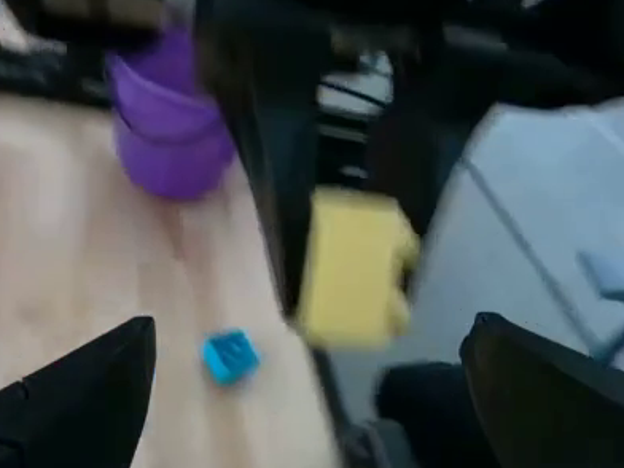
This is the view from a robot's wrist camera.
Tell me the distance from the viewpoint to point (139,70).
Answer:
approx. 17.7in
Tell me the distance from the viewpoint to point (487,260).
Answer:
approx. 85.0in
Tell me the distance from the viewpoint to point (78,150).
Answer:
approx. 20.0in
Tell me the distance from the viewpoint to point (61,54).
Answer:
approx. 22.0in
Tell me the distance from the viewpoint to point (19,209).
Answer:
approx. 16.8in
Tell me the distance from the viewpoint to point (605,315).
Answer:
approx. 84.8in
